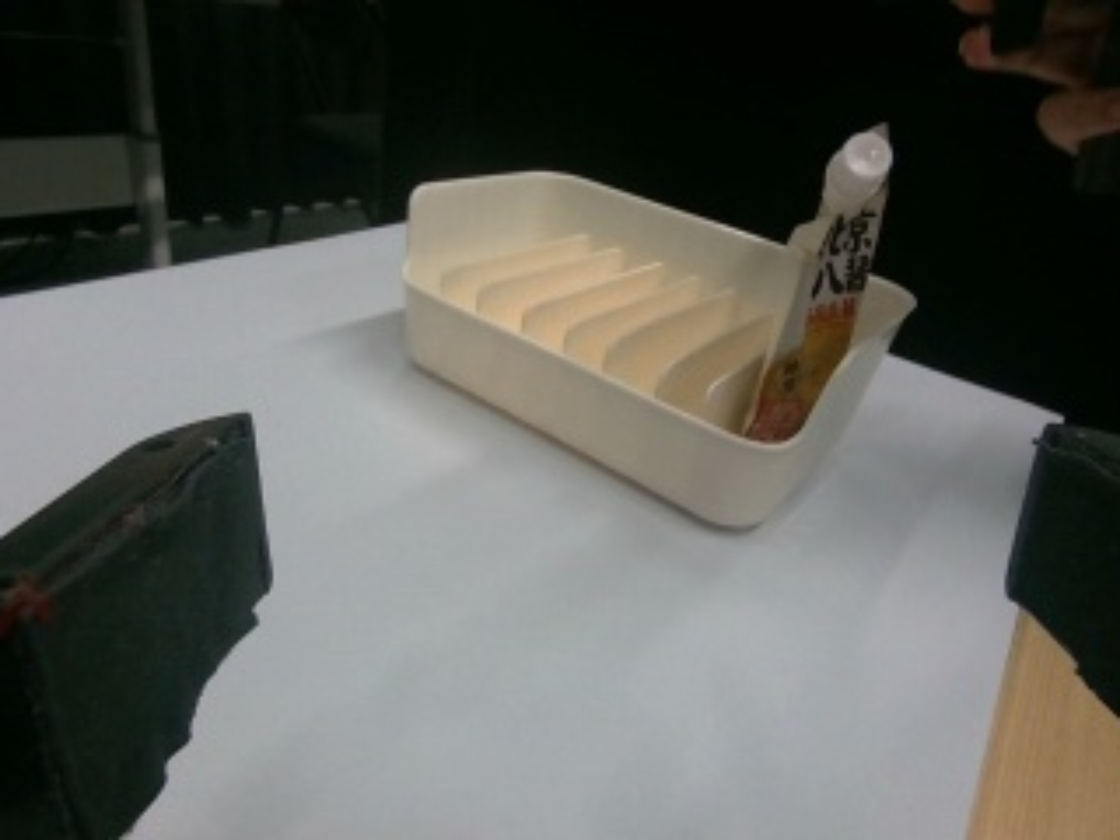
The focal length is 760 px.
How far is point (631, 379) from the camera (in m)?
0.34
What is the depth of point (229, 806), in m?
0.19
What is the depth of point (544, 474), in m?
0.35
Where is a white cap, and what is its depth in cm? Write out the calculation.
Pixel: (859, 166)
Endpoints: (838, 152), (877, 191)
Apparent size = √((877 - 838)² + (191 - 152)²) = 55 px
True size ≈ 2.1 cm
Distance = focal length × true size / apparent size = 760 × 2.1 / 55 = 29.0 cm
